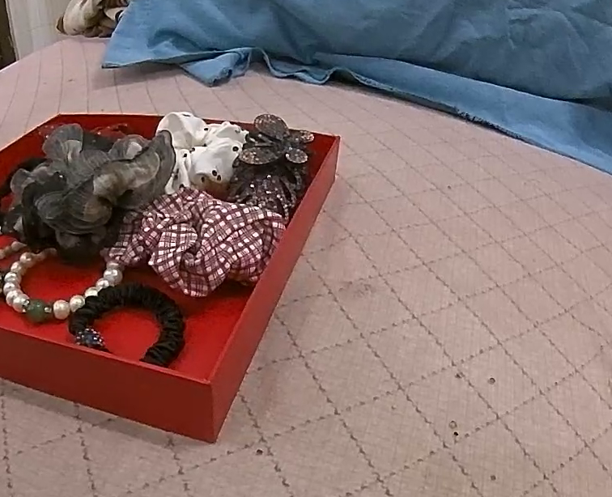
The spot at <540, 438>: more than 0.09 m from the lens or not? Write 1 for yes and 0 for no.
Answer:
1
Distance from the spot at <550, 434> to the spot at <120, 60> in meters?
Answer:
Close to 0.594 m.
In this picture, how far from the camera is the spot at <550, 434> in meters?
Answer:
Roughly 0.190 m.
